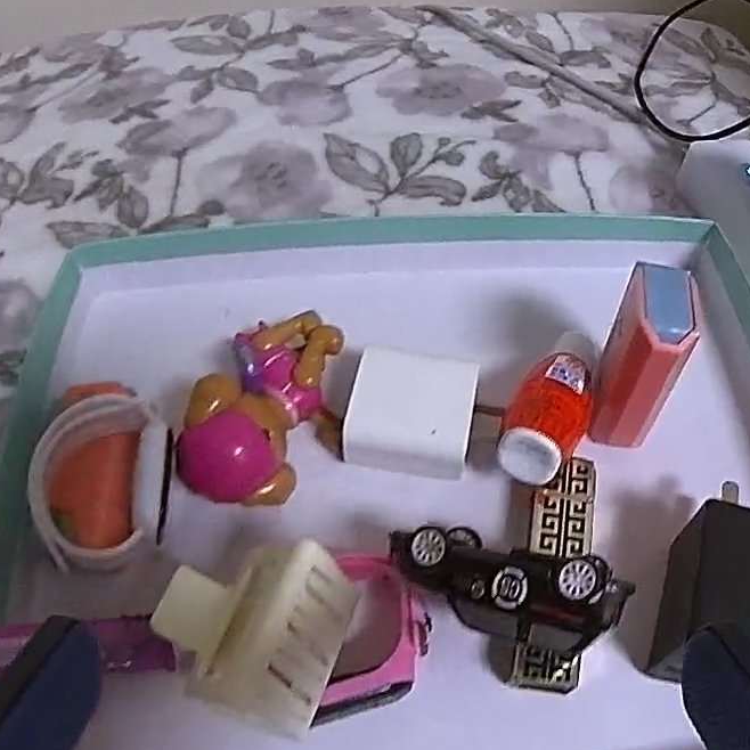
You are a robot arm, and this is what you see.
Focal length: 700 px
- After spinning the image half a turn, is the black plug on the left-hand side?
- yes
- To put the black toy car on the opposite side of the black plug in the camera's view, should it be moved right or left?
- right
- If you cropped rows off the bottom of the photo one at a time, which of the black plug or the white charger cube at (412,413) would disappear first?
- the black plug
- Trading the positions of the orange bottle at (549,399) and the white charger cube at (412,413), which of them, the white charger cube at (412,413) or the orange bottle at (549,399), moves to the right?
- the white charger cube
